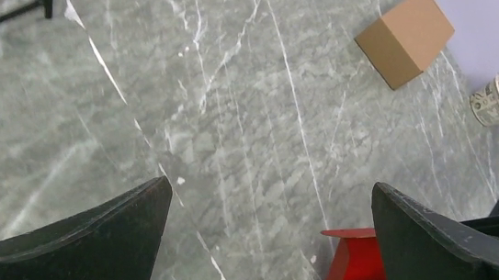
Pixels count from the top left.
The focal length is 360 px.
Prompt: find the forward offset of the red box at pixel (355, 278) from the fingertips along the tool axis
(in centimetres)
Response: About 2.5 cm along the axis.

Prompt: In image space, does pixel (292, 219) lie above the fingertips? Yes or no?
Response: No.

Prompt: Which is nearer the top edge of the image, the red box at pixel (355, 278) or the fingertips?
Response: The fingertips are nearer the top of the image than the red box at pixel (355, 278).

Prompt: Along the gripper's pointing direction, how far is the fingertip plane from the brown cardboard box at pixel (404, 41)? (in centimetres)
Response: Still 32.9 cm.

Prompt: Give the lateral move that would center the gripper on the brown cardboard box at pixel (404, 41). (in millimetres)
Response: 162 mm to the right.

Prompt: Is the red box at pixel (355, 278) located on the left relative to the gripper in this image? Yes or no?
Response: no

